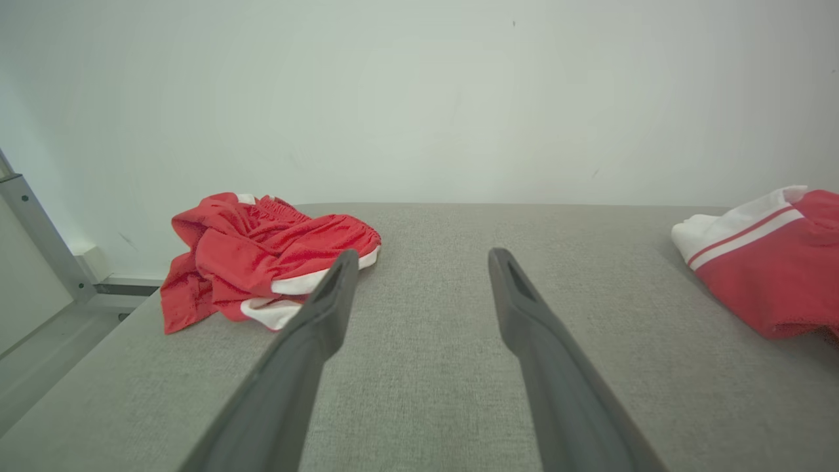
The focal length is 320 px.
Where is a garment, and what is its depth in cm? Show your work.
Location: (263, 253)
Edge pixels: (171, 264), (376, 257)
Span in the image = sqrt((376 - 171)**2 + (264 - 257)**2) = 205 px
Real span ~ 19.3 cm
Distance from the camera = focal length * real span / span in the image = 320 * 19.3 / 205 = 30.1 cm
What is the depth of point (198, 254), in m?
0.269
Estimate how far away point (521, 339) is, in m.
0.082
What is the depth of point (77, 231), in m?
0.745
